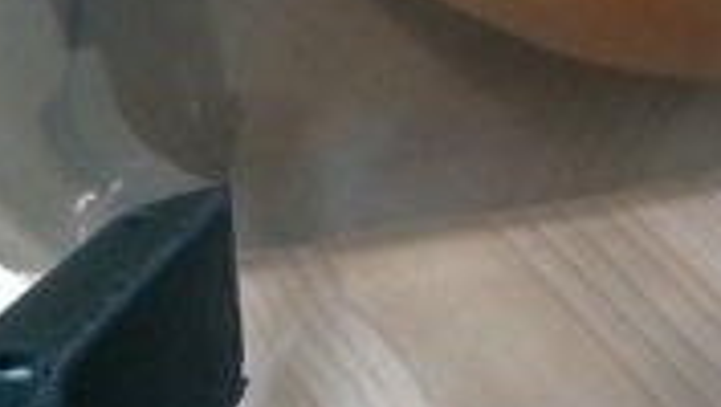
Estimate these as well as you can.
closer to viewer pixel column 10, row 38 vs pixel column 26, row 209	pixel column 10, row 38
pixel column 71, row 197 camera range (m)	0.113
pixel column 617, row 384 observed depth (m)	0.110
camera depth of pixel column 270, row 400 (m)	0.117
